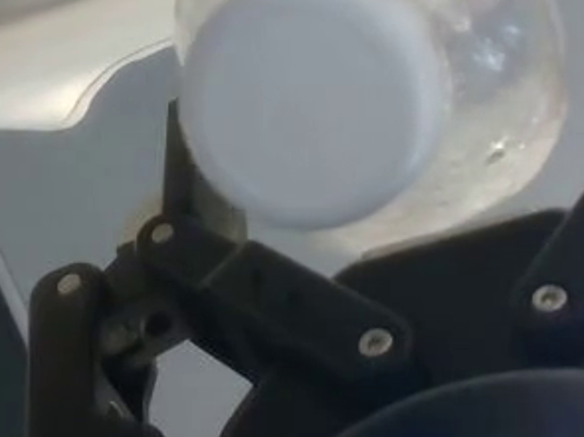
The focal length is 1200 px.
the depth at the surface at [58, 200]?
Close to 48.7 in.

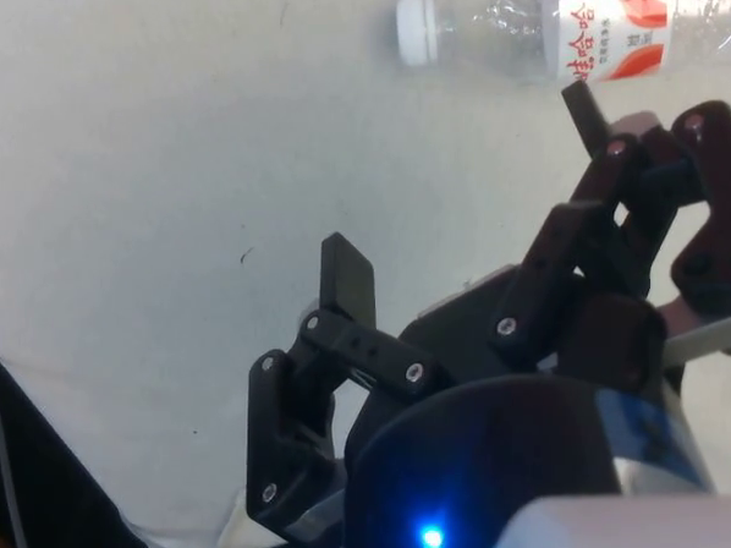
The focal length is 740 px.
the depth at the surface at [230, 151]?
Close to 17.9 in.

